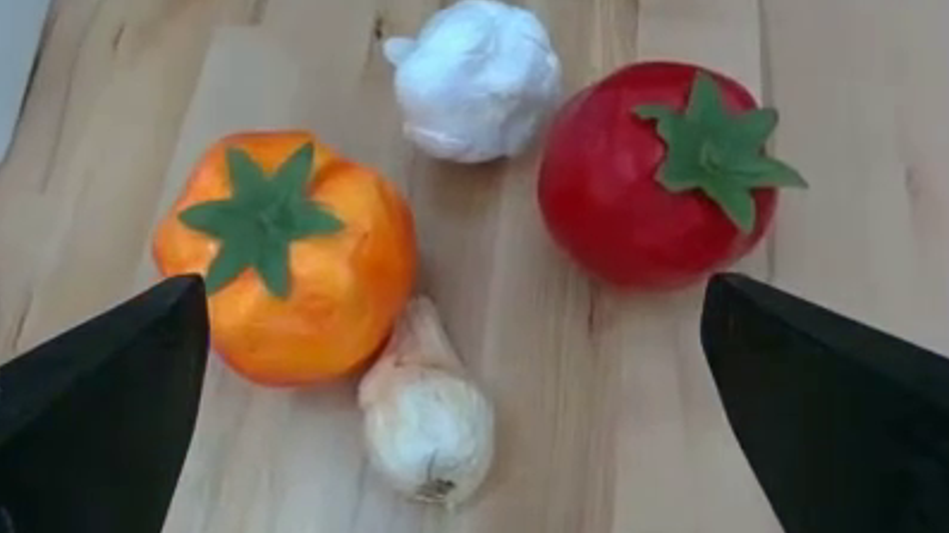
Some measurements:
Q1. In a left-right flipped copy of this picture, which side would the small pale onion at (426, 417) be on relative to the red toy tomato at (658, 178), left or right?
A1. right

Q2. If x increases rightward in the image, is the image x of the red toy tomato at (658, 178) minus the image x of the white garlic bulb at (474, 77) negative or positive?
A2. positive

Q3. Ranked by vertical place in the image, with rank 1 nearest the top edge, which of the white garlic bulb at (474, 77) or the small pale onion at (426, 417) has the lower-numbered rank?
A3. the white garlic bulb

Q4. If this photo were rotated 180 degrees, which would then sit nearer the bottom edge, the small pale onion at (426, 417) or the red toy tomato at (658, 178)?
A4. the red toy tomato

